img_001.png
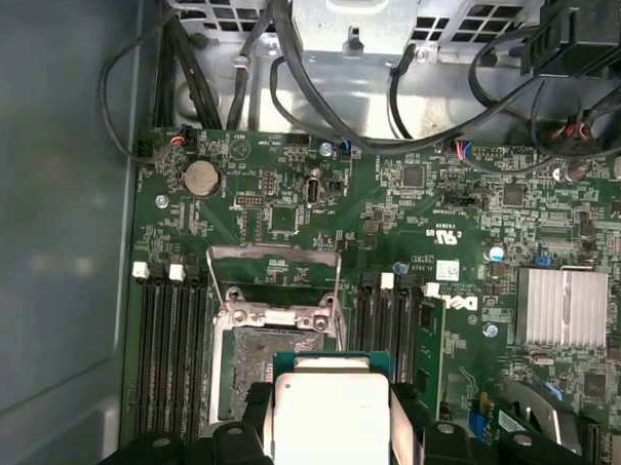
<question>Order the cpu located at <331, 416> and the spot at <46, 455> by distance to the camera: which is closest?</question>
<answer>the cpu located at <331, 416></answer>
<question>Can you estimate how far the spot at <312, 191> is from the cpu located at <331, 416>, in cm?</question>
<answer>~11.9 cm</answer>
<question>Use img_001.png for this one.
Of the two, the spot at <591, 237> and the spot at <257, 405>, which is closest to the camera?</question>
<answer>the spot at <257, 405></answer>
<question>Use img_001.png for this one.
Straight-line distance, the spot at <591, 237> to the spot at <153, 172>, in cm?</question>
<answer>~25.7 cm</answer>
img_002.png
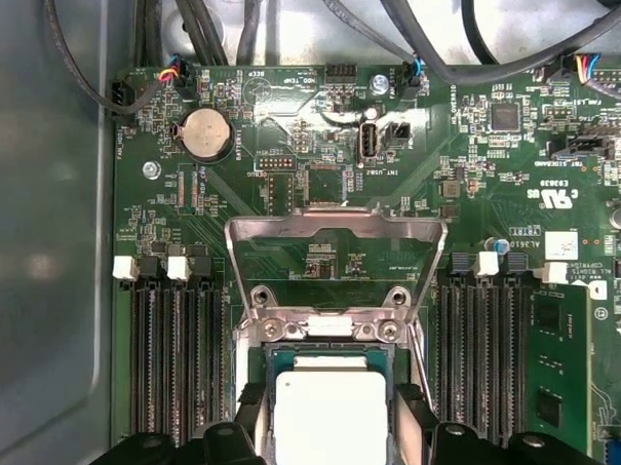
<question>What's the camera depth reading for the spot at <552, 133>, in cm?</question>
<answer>~16.7 cm</answer>
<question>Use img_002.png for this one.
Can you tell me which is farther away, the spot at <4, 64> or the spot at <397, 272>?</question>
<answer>the spot at <397, 272></answer>
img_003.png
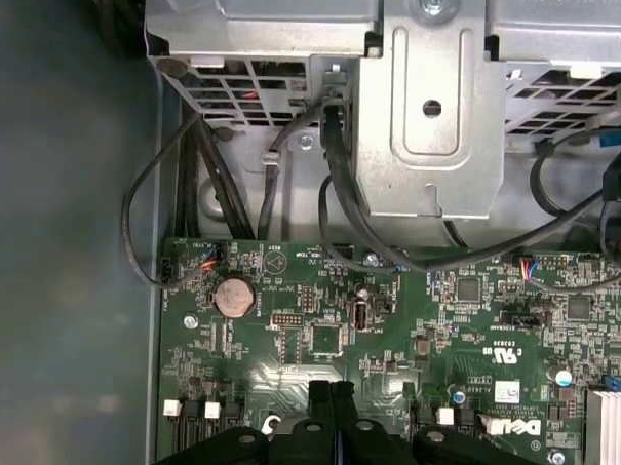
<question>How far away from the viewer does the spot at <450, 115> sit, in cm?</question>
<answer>~13.4 cm</answer>
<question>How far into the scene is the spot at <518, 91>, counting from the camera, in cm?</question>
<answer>~16.3 cm</answer>
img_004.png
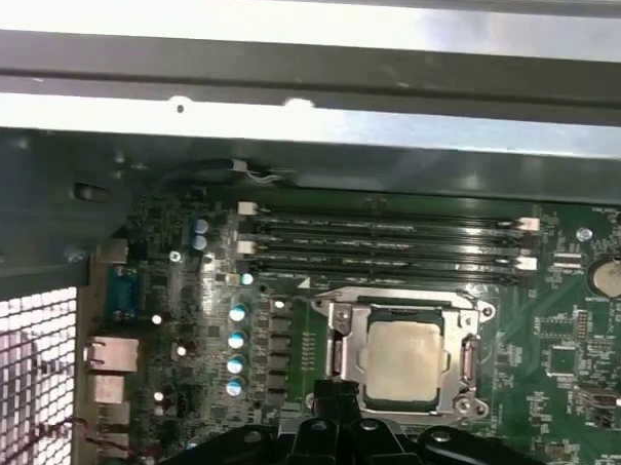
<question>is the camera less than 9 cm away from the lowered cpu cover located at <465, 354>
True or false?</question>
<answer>false</answer>
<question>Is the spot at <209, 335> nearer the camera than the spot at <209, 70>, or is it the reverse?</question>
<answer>the spot at <209, 70></answer>
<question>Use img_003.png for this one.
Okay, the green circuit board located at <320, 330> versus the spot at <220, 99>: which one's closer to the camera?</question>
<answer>the spot at <220, 99></answer>
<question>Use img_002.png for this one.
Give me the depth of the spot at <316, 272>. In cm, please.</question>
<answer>~16.6 cm</answer>
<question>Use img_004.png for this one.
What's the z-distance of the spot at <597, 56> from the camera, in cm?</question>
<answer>~25.0 cm</answer>
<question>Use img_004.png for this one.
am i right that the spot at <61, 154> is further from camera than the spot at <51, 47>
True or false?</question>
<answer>true</answer>
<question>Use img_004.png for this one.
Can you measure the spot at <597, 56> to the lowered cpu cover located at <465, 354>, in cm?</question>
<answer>~19.9 cm</answer>
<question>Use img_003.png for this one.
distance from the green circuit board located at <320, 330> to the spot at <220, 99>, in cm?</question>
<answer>~12.4 cm</answer>
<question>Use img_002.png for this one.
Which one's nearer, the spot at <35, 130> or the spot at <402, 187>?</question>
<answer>the spot at <35, 130></answer>
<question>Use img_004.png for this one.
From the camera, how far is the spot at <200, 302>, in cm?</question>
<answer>~22.7 cm</answer>
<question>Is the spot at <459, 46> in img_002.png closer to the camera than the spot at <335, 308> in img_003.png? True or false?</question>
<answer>true</answer>
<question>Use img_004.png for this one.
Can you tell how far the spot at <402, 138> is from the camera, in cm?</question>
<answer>~7.9 cm</answer>
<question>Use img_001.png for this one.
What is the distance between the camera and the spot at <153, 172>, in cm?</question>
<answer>~24.0 cm</answer>
